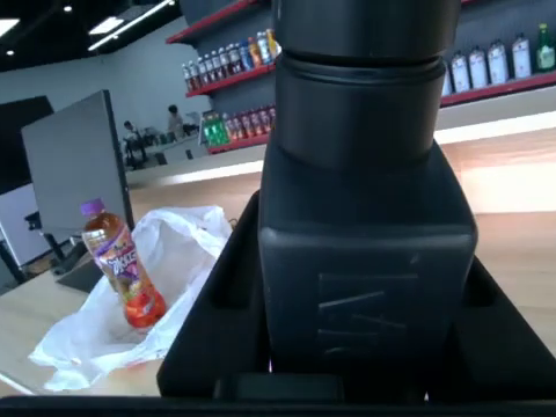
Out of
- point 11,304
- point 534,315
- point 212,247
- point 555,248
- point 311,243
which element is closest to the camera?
point 311,243

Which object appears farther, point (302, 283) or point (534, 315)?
point (534, 315)

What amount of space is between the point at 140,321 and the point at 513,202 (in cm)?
59.0

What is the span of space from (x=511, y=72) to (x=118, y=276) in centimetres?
180.8

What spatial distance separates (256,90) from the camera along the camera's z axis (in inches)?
94.99

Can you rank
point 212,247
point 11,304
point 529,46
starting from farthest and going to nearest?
point 529,46, point 11,304, point 212,247

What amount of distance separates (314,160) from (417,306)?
0.107ft

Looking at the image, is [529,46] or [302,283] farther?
[529,46]

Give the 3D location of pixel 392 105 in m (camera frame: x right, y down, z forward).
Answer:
(0.019, -0.017, 0.063)

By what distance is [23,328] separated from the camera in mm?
819

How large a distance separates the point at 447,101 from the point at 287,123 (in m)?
1.90

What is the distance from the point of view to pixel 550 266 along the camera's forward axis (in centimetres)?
41.0

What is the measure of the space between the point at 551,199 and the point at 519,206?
0.04 metres

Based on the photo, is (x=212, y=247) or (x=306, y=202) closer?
(x=306, y=202)

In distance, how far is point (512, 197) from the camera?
1.718 feet

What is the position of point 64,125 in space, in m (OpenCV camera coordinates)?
(-0.462, -0.180, 0.864)

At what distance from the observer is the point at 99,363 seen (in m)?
0.50

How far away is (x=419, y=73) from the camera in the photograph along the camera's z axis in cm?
6.2

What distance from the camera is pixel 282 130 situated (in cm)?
7.5

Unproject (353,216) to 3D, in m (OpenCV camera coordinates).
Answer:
(0.012, 0.001, 0.061)

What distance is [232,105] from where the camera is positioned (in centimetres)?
256.7

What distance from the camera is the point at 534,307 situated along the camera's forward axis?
1.211 feet

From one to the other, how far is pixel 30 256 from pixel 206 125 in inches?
55.91
